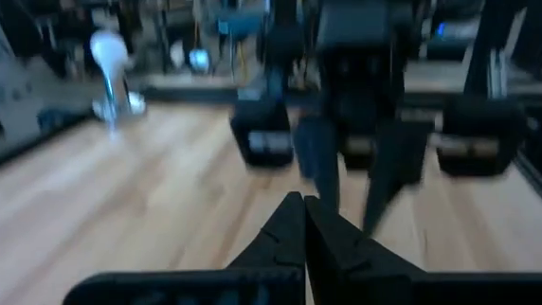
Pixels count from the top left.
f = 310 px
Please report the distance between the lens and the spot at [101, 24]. 387.3 cm
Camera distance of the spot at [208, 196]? 37.7 cm
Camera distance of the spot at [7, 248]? 31.9 cm
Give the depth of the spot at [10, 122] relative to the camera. 283.7 cm
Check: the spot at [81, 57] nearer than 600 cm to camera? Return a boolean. true
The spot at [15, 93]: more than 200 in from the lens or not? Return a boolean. false
